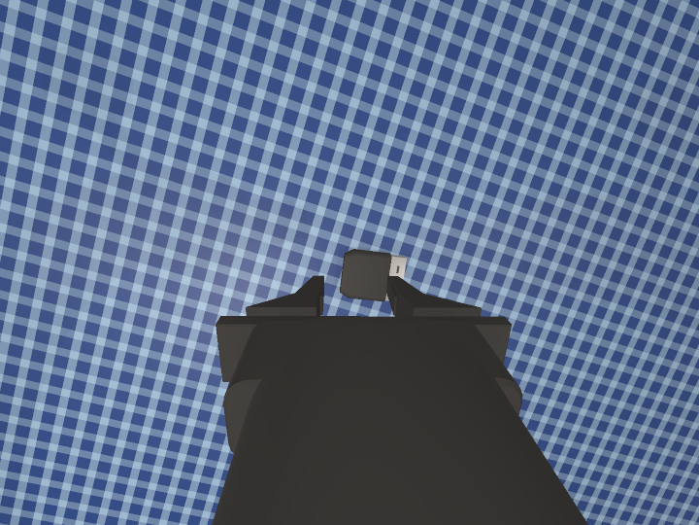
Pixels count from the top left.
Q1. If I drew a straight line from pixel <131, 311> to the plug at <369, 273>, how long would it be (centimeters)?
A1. The distance is about 16.9 centimeters.

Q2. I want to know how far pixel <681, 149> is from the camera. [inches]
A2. It's 10.3 inches away.

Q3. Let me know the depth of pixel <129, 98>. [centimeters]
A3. Depth: 22.6 centimeters.

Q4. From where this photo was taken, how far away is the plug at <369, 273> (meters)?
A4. Depth: 0.248 meters.

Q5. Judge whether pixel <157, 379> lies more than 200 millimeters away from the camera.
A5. Yep

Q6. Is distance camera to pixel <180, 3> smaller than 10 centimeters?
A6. Nope

